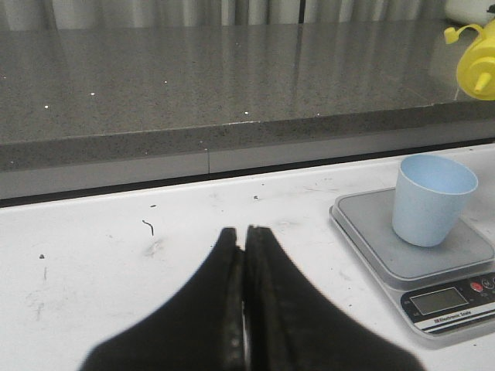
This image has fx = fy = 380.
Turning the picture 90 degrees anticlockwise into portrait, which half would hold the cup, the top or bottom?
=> Top.
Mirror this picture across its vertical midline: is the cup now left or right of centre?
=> Left.
